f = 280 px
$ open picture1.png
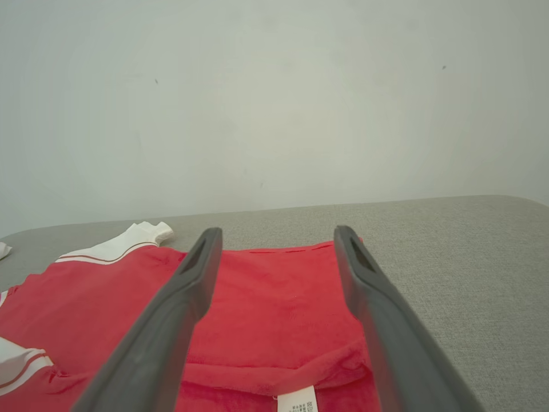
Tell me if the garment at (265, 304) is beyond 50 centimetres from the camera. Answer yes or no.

No.

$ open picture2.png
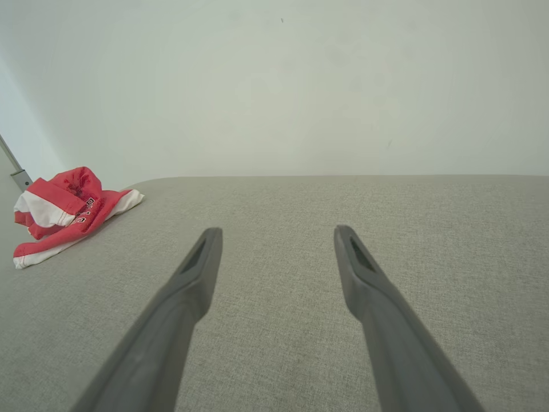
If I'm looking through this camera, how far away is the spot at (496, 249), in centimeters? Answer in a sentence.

Along the camera's viewing axis, the spot at (496, 249) is 22.6 centimetres out.

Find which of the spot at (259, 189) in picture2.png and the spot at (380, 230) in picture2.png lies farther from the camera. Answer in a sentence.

Of the two, the spot at (259, 189) in picture2.png and the spot at (380, 230) in picture2.png, the farther is the spot at (259, 189) in picture2.png.

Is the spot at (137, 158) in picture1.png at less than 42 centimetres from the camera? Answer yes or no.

No.

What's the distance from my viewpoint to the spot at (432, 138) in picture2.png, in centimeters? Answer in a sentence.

The camera sees the spot at (432, 138) in picture2.png at a depth of 50.4 centimetres.

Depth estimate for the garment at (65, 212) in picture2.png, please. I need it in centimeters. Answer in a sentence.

The garment at (65, 212) in picture2.png appears at a camera distance of 42.2 centimetres.

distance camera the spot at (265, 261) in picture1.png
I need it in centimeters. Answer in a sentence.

The depth of the spot at (265, 261) in picture1.png is 32.6 centimetres.

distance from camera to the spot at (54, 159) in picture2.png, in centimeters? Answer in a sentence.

In camera coordinates, the spot at (54, 159) in picture2.png has a depth of 107.6 centimetres.

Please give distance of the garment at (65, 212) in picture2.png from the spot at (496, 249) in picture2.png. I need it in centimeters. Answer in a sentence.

distance from the garment at (65, 212) in picture2.png to the spot at (496, 249) in picture2.png is roughly 53.8 centimetres

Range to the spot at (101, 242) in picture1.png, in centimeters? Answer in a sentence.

By my estimate, the spot at (101, 242) in picture1.png is 45.7 centimetres from the camera.

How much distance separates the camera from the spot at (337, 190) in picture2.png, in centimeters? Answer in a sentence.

The spot at (337, 190) in picture2.png has a depth from the camera of 39.1 centimetres.

